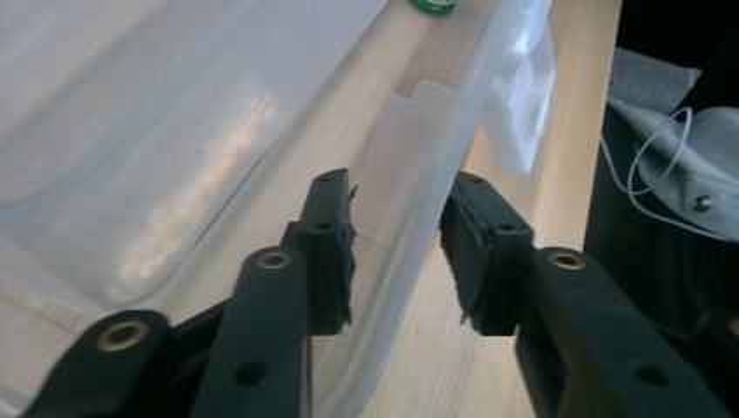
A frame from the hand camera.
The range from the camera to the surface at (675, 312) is 8.5 inches.
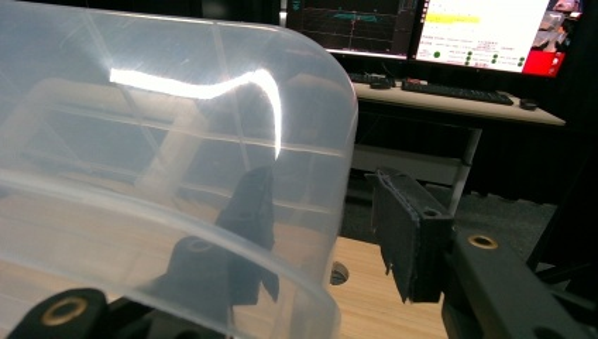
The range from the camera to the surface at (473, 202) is 78.4 inches.
